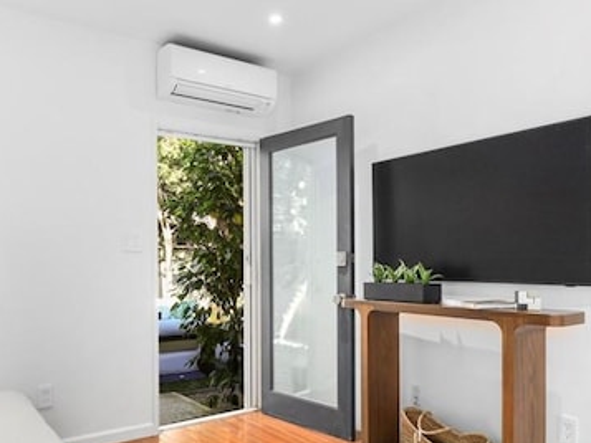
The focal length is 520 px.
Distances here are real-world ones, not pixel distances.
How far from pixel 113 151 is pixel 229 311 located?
1.82 m

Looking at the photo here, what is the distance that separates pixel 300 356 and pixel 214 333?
1.04 metres

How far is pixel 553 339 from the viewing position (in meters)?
2.46

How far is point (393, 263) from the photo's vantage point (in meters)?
3.19

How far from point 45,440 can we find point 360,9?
108 inches

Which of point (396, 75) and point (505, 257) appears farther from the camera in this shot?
point (396, 75)

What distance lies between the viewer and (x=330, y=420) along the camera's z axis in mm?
3245

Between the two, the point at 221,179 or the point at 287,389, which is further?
the point at 221,179

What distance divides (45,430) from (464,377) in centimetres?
211

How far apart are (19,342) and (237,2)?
2.28 m

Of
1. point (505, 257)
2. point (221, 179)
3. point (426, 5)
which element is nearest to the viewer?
point (505, 257)

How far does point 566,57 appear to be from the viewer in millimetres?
2495

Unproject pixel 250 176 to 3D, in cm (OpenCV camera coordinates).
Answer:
(-36, -35, 407)

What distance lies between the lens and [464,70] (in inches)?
115

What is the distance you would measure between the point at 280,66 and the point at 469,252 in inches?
79.0

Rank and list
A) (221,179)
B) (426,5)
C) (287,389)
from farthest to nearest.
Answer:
(221,179) > (287,389) > (426,5)

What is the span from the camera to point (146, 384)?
324 centimetres

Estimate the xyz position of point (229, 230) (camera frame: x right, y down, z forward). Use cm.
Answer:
(-58, 9, 441)

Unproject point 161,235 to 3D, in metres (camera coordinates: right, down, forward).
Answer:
(-1.67, 0.18, 6.31)

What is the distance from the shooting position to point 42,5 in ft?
9.59

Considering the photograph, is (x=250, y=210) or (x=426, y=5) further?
(x=250, y=210)

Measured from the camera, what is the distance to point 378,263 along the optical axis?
128 inches

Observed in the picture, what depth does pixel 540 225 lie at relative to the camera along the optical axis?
2.48 meters
